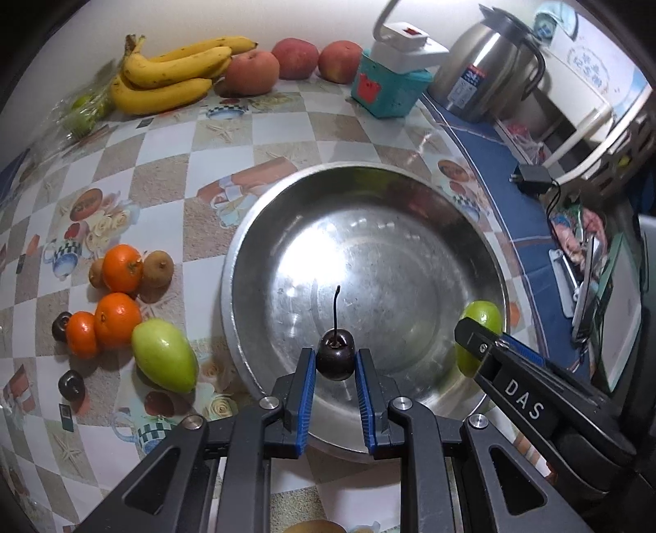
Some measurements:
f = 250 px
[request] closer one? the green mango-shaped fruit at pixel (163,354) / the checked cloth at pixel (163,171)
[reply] The green mango-shaped fruit.
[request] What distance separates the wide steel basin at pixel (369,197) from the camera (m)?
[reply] 0.215 m.
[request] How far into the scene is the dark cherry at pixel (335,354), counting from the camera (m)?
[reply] 0.121 m.
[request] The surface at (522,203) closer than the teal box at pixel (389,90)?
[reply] Nope.
